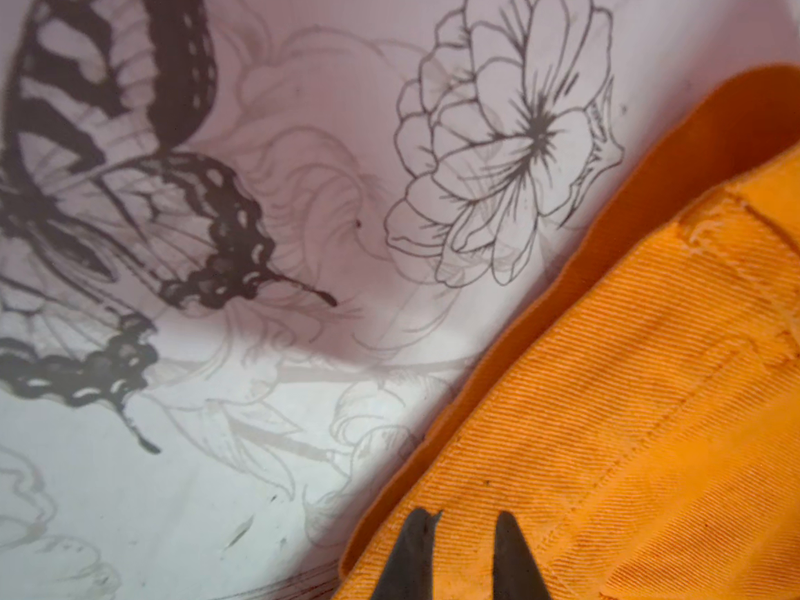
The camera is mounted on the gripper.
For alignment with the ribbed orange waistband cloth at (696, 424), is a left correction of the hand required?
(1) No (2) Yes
(1) No

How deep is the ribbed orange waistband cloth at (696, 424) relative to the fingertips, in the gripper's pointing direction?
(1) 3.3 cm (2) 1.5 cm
(1) 3.3 cm

